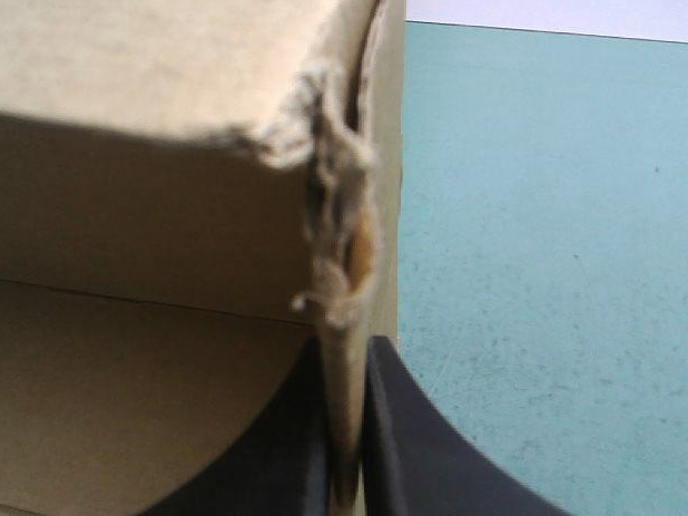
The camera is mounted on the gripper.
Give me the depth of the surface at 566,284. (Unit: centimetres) That's 28.9 cm.
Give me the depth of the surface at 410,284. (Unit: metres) I'd estimate 0.293 m.
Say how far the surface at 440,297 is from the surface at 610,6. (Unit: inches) Close to 12.4 in.
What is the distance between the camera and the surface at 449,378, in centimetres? I'd estimate 26.1 cm.
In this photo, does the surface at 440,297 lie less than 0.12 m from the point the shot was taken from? no
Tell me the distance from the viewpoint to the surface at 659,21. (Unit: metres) Maybe 0.424 m.
